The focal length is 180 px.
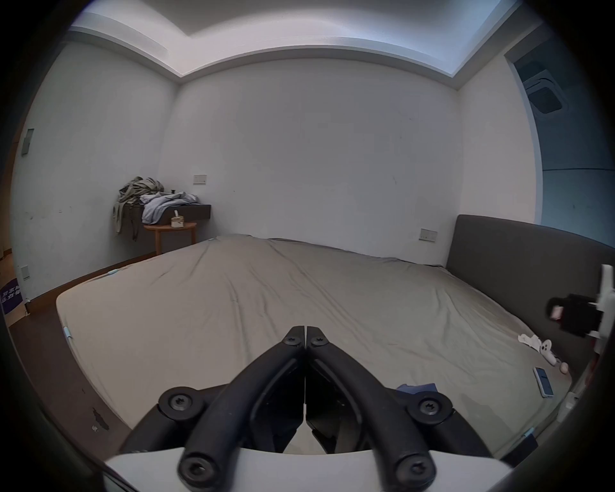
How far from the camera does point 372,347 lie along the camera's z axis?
425 mm

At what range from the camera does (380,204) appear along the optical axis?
4.542 feet

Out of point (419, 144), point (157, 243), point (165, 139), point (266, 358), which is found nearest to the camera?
point (266, 358)

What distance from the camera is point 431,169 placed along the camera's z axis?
4.077 feet

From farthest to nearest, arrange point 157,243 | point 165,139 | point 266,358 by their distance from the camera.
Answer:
1. point 165,139
2. point 157,243
3. point 266,358

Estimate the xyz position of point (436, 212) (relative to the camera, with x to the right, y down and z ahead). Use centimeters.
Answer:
(111.1, -30.2, 131.0)

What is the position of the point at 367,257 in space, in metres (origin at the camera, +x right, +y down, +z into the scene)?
(0.469, 0.079, 1.395)

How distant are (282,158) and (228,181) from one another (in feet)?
1.840

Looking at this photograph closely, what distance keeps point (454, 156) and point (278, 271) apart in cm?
177.2

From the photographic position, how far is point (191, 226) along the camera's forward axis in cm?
118.8

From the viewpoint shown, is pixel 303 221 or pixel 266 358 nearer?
pixel 266 358

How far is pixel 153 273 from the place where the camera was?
61.2 centimetres

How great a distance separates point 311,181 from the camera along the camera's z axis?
143.1 cm

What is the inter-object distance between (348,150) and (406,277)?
1059 millimetres

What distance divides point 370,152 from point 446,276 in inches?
45.29

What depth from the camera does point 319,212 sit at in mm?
1477

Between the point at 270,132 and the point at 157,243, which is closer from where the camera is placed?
the point at 157,243

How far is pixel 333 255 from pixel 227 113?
1.699m

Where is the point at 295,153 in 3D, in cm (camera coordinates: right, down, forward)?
(-10.4, -78.0, 139.9)

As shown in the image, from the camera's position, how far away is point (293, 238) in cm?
155.7

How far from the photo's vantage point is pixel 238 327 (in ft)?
1.465

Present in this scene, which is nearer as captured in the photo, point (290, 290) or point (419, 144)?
point (290, 290)

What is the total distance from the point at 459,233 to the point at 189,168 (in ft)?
8.674
